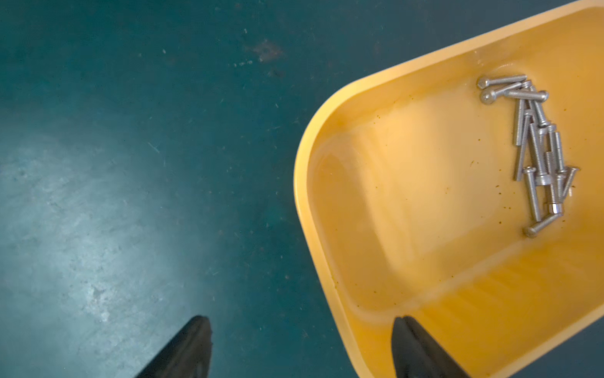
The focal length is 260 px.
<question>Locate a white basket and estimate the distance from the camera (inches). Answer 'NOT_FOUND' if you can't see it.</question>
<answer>NOT_FOUND</answer>
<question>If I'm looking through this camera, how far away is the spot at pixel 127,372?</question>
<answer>6.4 inches</answer>
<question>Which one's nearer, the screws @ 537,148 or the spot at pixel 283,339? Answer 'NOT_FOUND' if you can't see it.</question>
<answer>the spot at pixel 283,339</answer>
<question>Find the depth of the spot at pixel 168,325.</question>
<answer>6.7 inches</answer>
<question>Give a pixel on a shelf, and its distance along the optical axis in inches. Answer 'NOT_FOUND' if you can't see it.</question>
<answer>NOT_FOUND</answer>
